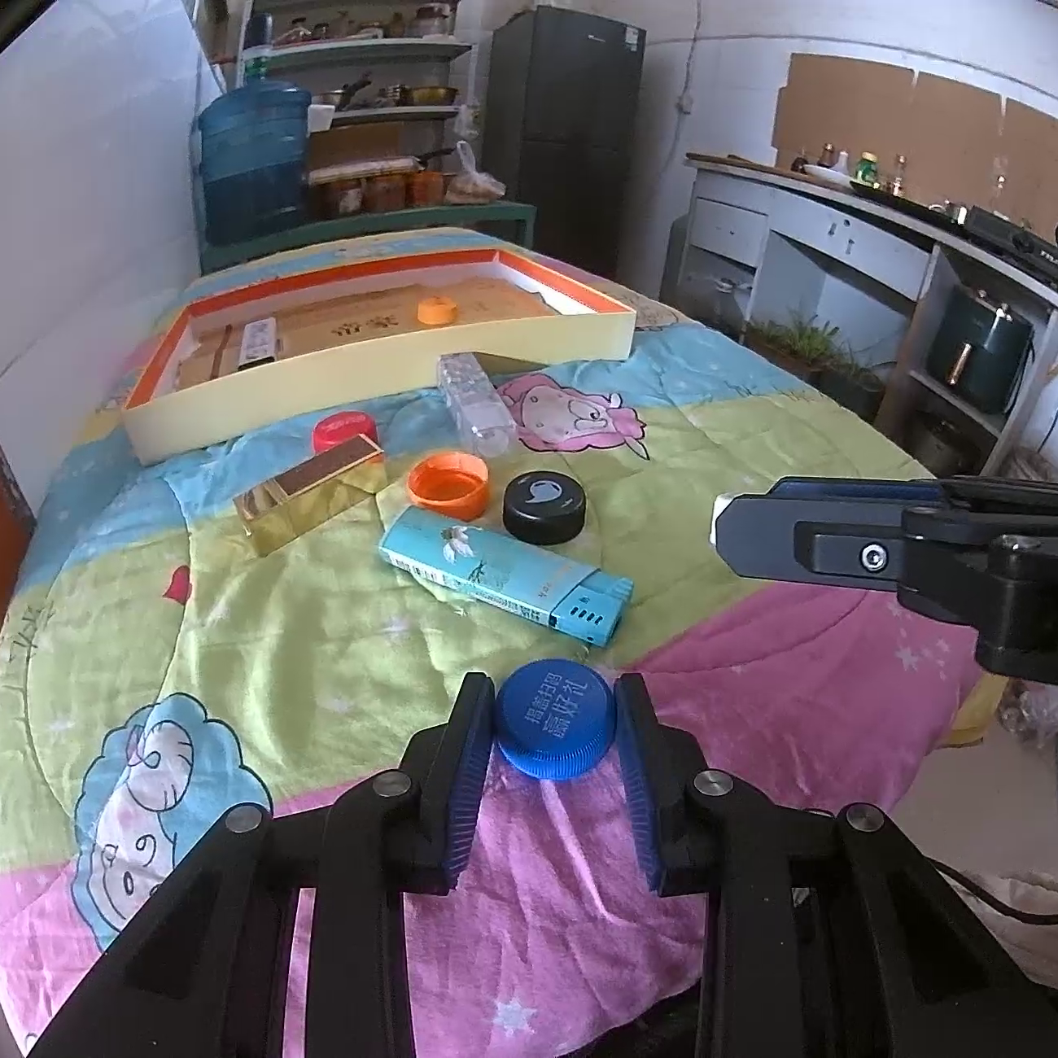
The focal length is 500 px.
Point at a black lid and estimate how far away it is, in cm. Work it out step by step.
Pixel: (541, 501)
Endpoints: (503, 507), (585, 507)
Size in the image = 585 - 503 = 82 px
Real size ≈ 2.9 cm
Depth = focal length × real size / size in the image = 500 × 2.9 / 82 = 17.7 cm
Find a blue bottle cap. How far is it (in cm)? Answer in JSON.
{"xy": [555, 714], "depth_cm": 11.6}
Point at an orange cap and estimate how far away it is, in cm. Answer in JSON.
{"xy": [451, 483], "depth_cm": 19.0}
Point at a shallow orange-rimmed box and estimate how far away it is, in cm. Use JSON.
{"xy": [166, 420], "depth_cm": 18.5}
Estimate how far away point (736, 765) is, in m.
0.12
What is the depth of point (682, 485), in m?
0.21
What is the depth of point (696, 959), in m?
0.08
